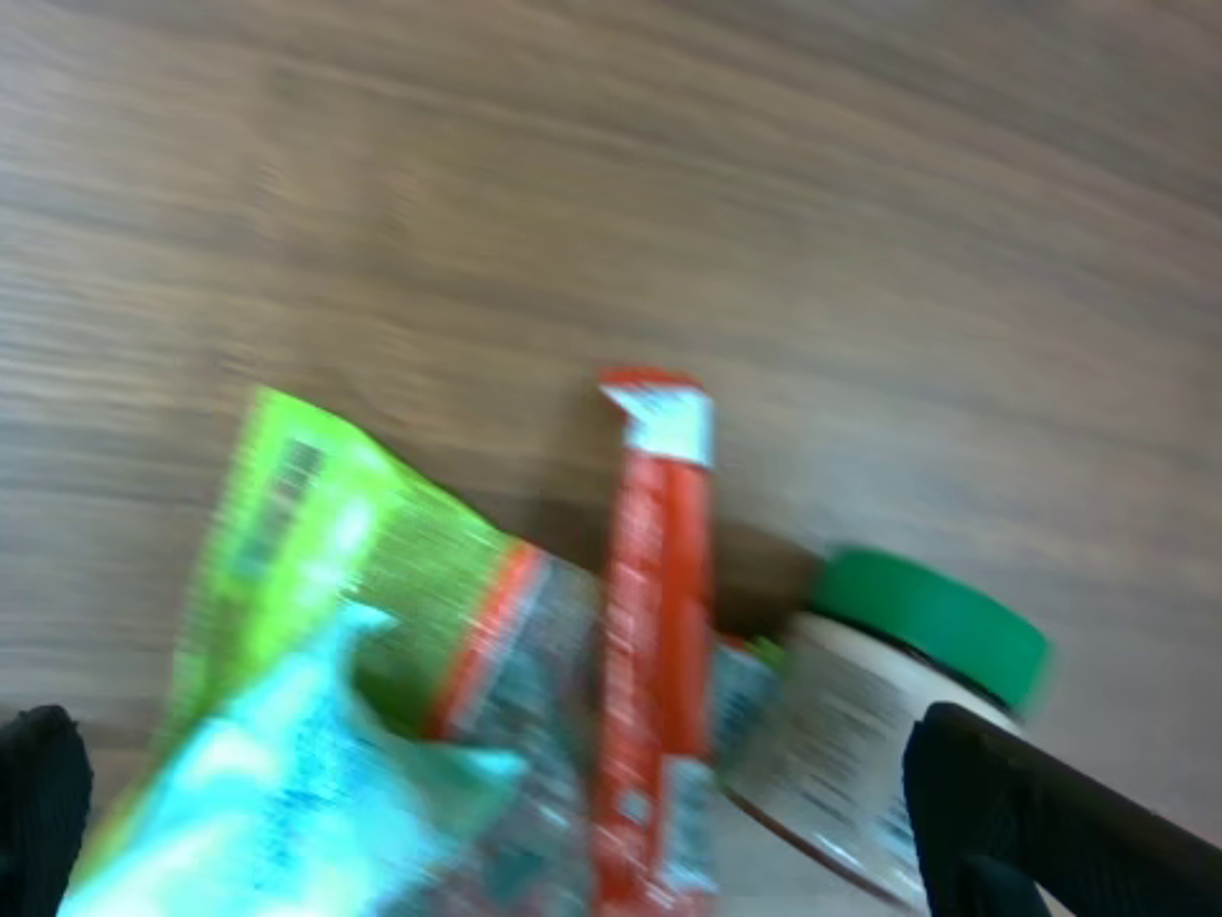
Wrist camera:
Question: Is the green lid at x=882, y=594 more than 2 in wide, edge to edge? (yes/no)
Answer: No

